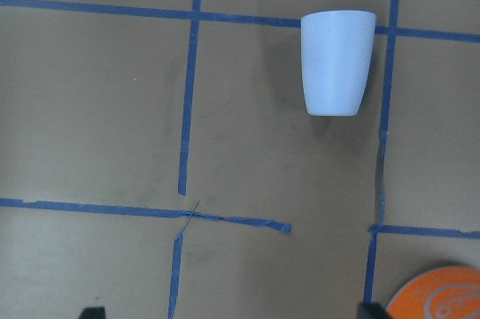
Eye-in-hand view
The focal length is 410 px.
* **the cup at <336, 37> length:** 4.2 inches
* **the cup at <336, 37> - width:** 2.7 inches
